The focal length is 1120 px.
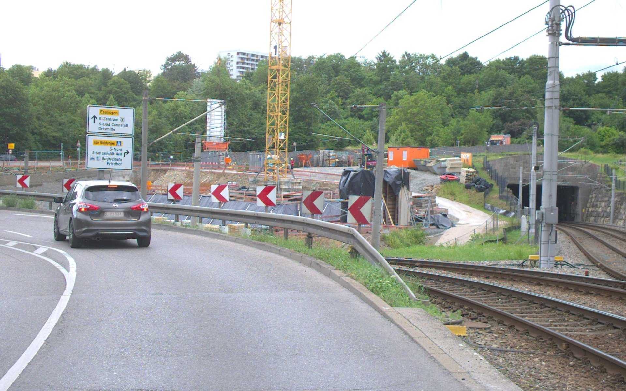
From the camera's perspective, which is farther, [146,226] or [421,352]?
[146,226]

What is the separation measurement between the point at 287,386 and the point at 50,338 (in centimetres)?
376

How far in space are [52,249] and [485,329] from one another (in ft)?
47.9

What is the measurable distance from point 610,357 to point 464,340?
166cm

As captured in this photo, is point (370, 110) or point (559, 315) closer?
point (559, 315)

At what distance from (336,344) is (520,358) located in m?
2.01

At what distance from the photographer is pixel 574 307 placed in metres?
19.4

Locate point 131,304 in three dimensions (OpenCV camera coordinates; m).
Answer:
(-2.39, 1.50, 14.89)

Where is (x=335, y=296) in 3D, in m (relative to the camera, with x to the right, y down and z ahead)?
(0.36, 1.52, 16.23)

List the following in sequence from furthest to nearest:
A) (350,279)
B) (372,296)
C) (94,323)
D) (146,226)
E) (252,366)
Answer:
1. (146,226)
2. (350,279)
3. (372,296)
4. (94,323)
5. (252,366)

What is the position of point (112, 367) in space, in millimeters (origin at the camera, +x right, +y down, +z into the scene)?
(-1745, 1544, 9853)

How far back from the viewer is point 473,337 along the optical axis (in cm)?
1304

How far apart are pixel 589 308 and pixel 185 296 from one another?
772 cm

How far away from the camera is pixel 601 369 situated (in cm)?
1099

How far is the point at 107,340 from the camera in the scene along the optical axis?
37.8 ft

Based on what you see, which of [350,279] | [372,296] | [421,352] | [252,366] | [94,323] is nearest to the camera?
[252,366]

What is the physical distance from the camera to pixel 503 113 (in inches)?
1288

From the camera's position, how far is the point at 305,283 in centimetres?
1808

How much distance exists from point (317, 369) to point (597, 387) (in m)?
2.59

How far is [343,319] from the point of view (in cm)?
1363

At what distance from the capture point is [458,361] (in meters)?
10.3

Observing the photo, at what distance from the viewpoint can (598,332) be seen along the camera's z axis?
15.5 m

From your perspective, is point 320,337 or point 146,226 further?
point 146,226
